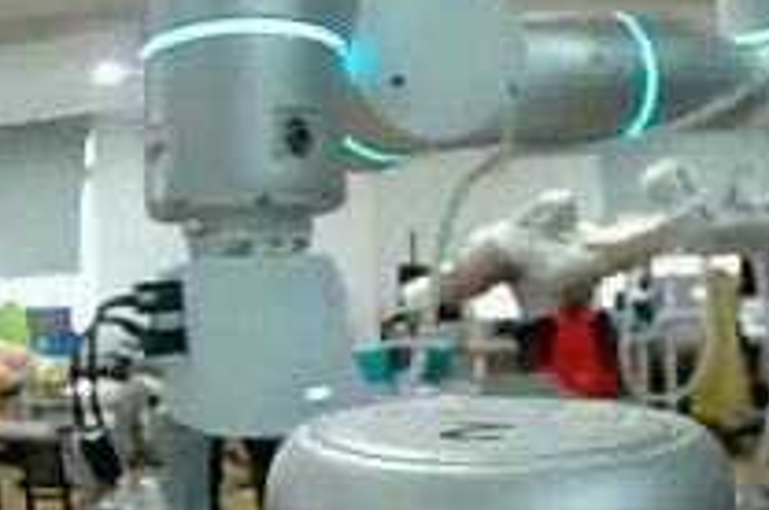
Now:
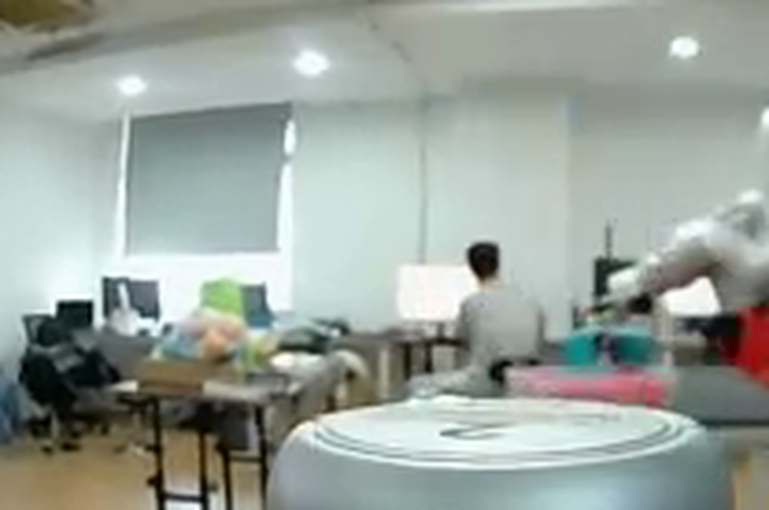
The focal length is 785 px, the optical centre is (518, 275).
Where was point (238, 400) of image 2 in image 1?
[27, 436]
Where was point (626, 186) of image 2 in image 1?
[424, 190]
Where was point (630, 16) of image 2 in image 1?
hidden
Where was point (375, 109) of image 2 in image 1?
hidden
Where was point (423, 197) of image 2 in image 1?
hidden
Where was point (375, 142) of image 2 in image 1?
hidden
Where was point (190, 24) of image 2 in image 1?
out of view
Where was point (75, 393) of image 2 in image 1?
out of view
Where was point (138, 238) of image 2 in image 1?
out of view
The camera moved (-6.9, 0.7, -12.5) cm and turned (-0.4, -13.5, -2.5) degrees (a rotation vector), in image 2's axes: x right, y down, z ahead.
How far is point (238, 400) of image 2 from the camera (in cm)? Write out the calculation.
Match in image 1: (27, 436)
Lens distortion: too large to triangulate
Depth by eye ≈ 201.2 cm
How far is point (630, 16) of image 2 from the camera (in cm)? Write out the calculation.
Match in image 1: hidden, so can't triangulate
Depth by eye ≈ 410.4 cm
